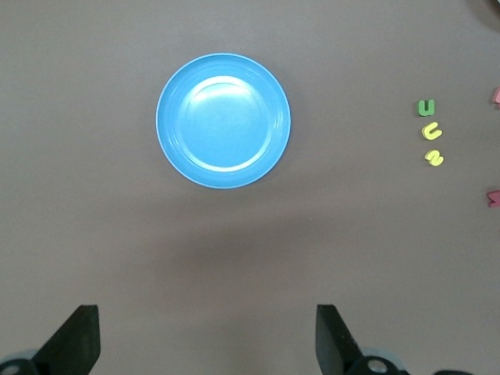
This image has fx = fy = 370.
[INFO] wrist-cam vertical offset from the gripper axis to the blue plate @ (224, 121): up: 4.2in
